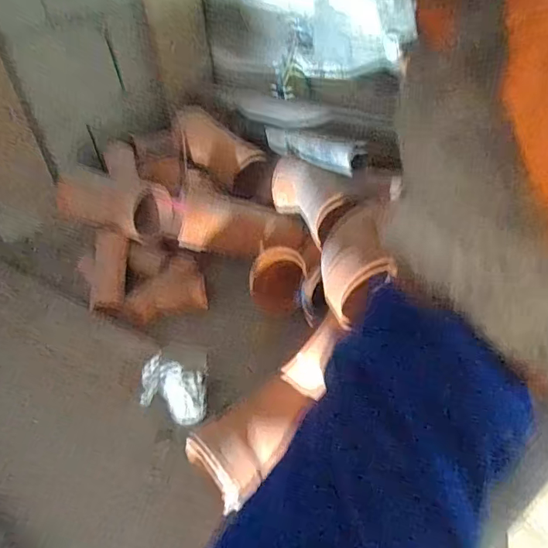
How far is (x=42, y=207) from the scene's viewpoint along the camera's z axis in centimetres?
110.5

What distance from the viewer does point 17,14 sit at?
97.5cm

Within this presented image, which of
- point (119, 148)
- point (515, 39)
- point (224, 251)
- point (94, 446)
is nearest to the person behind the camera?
point (515, 39)

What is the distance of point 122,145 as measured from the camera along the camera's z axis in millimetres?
1178

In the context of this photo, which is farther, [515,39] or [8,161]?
[8,161]

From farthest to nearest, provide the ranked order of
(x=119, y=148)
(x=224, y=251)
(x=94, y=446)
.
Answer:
(x=119, y=148) → (x=224, y=251) → (x=94, y=446)

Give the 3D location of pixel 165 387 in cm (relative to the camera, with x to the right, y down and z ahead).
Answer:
(-15.8, 16.5, 69.7)

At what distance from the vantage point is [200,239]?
0.918 m

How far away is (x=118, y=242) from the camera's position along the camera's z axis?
97.1cm

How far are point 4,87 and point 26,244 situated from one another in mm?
344

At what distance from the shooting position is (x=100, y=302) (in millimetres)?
939

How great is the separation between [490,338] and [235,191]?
944 mm

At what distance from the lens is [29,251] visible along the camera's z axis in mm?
1122

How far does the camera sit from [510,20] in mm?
121

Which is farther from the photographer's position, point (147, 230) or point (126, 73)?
point (126, 73)

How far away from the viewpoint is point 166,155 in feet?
3.832

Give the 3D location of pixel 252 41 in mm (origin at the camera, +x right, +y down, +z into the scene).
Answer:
(-53, -580, 1197)

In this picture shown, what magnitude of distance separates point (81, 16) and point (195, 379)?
2.907 ft

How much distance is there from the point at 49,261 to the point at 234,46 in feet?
2.332

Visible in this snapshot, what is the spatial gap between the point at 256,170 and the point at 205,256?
257mm

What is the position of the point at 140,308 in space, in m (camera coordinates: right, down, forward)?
(-0.261, 0.067, 0.941)

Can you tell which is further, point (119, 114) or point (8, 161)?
point (119, 114)

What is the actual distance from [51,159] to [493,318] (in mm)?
1185
